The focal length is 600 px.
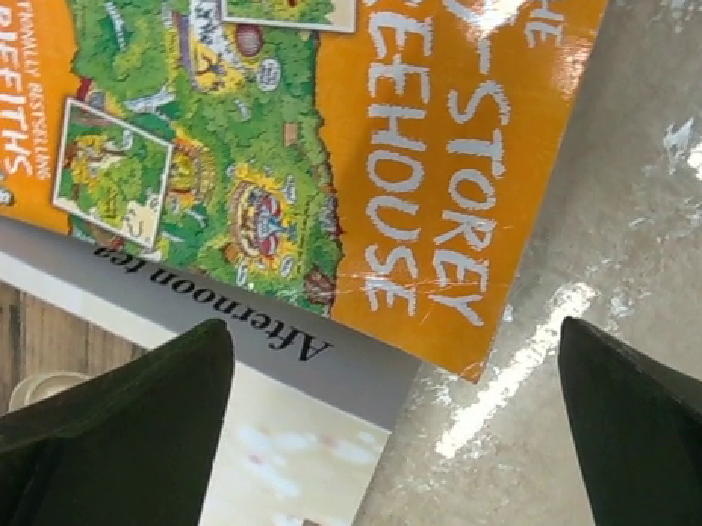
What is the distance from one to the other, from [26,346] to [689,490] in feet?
0.709

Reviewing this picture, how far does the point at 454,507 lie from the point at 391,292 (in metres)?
0.119

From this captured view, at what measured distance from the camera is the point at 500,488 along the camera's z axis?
0.765 feet

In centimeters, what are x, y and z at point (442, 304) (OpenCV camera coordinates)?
(2.7, 1.2, 17.3)

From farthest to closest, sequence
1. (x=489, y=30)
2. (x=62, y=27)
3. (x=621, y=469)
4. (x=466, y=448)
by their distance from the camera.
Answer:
(x=466, y=448) > (x=62, y=27) > (x=489, y=30) > (x=621, y=469)

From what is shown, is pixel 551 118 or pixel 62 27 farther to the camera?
pixel 62 27

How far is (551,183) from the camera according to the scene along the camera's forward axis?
0.574ft

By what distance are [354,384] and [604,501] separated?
0.096 meters

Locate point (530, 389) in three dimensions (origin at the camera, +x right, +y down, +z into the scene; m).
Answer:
(0.064, 0.045, 0.209)

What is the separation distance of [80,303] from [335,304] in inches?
3.37

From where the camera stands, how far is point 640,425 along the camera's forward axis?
0.093 metres

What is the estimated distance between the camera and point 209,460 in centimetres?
13.2

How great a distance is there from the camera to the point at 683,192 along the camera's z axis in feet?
0.534

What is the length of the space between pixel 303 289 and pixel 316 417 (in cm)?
4.1

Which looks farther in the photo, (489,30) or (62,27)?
(62,27)

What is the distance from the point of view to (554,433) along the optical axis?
21.3cm

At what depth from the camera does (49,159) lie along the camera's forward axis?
200 mm

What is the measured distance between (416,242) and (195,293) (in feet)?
0.276

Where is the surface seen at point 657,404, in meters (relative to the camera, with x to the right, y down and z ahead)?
(0.047, 0.022, 0.088)

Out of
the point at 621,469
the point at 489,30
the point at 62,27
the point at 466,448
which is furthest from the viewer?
the point at 466,448

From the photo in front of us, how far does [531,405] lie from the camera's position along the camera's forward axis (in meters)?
0.212

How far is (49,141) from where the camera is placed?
0.197 m

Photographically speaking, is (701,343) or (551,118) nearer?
(551,118)
